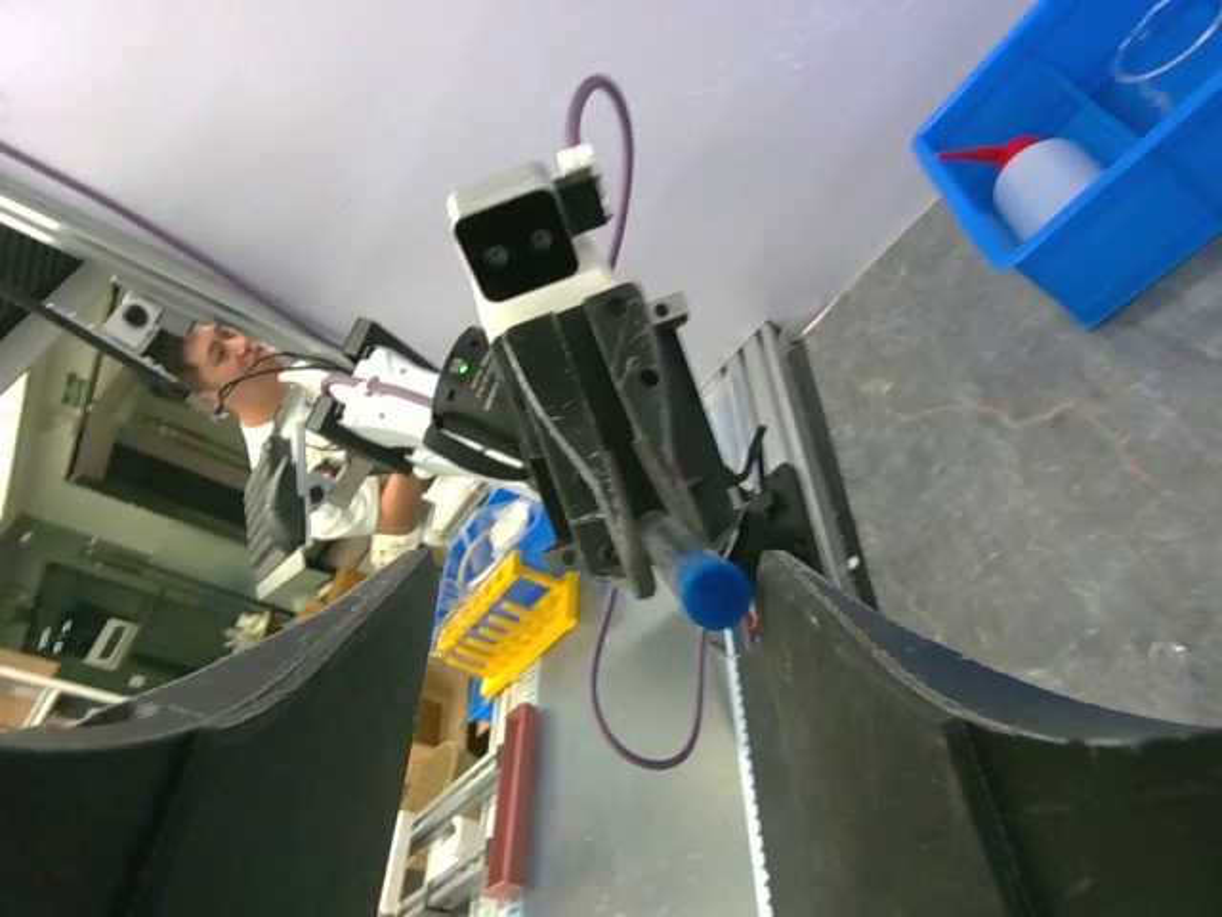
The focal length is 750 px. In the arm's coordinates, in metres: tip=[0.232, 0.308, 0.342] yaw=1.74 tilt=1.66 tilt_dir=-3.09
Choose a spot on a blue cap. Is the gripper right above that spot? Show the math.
Blue cap: pixel (711, 591)
Going straight down, the gripper lands: right of the image
Gap right in the image ≈ 0.013 m (as if seen from straight overhead; perspective puts the point's pixel left of the landing spot)
Gap up in the image ≈ -0.007 m
Image right, in the arm's axes = (cos(yaw), sin(yaw)) = (cos(1.74), sin(1.74)) = (-0.168, 0.986)
Image up, in the arm's axes = (-sin(yaw), cos(yaw)) = (-0.986, -0.168)
Move = gap right × image right + gap up × image up = 0.013 × (-0.168, 0.986) + (-0.007) × (-0.986, -0.168) = (0.005, 0.014) m
Target = tip + move = (0.232, 0.308) + (0.005, 0.014) = (0.237, 0.322) m
Length of the move = √(0.005² + 0.014²) = 0.015 m
Lined up (within 0.02 m)? 0.015 < 0.02, so yes
